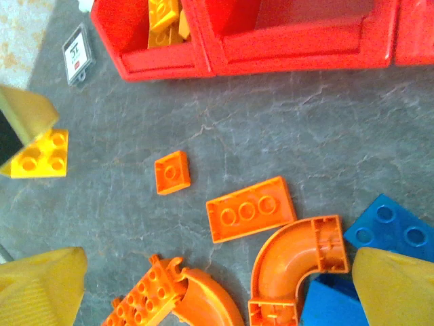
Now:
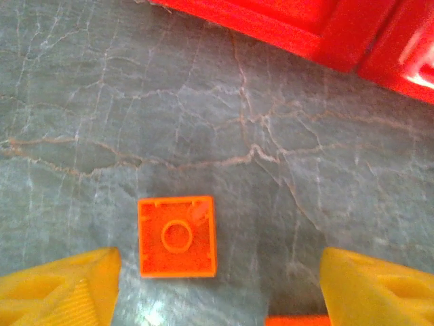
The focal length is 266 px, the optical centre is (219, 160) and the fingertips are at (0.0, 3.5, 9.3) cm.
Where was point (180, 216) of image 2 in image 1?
[171, 164]
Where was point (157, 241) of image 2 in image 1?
[163, 177]
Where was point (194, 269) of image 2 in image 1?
[176, 184]
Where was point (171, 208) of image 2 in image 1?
[168, 161]
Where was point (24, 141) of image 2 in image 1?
[119, 157]
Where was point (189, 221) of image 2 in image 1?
[174, 165]
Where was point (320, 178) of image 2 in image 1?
[232, 129]
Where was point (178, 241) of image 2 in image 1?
[170, 175]
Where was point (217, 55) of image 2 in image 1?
[184, 91]
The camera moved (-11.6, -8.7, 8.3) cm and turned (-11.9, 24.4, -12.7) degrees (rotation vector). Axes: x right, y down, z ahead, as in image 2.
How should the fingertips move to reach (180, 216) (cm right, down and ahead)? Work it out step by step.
In image 1: (171, 164)
Lens distortion: small
Without the rotation = (171, 164) rotated by (11.9, -24.4, 12.7) degrees = (40, 75)
Parallax in y = 75 - 216 = -141 px
Pixels from centre = 75 - 160 = -85 px
Depth = (focal length × move down - pixels from centre × move ahead) / parallax = (266 × (-8.7) - (-85) × 8.3) / (-141) = (-2314.2 - (-705.5)) / (-141) = -1608.7 / (-141) = 11.4 cm
Right of the camera = (x - centre x) × depth / focal length = (180 - 219) × 11.4 / 266 = -1.7 cm
Down from the camera = (y - centre y) × depth / focal length = (216 - 160) × 11.4 / 266 = 2.4 cm
From the fingertips = (right, down, depth) - fingertips = (-1.7, 2.4, 11.4) - (0.0, 3.5, 9.3) = (-1.7, -1.1, 2.1) cm
Is that point where the fingertips would close? no
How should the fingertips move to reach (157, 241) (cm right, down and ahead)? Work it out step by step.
In image 1: (163, 177)
Lens distortion: small
Without the rotation = (163, 177) rotated by (11.9, -24.4, 12.7) degrees = (26, 88)
Parallax in y = 88 - 241 = -153 px
Pixels from centre = 88 - 160 = -72 px
Depth = (focal length × move down - pixels from centre × move ahead) / parallax = (266 × (-8.7) - (-72) × 8.3) / (-153) = (-2314.2 - (-597.6)) / (-153) = -1716.6 / (-153) = 11.2 cm
Right of the camera = (x - centre x) × depth / focal length = (157 - 219) × 11.2 / 266 = -2.6 cm
Down from the camera = (y - centre y) × depth / focal length = (241 - 160) × 11.2 / 266 = 3.4 cm
From the fingertips = (right, down, depth) - fingertips = (-2.6, 3.4, 11.2) - (0.0, 3.5, 9.3) = (-2.6, -0.1, 1.9) cm
Is that point where the fingertips would close? no
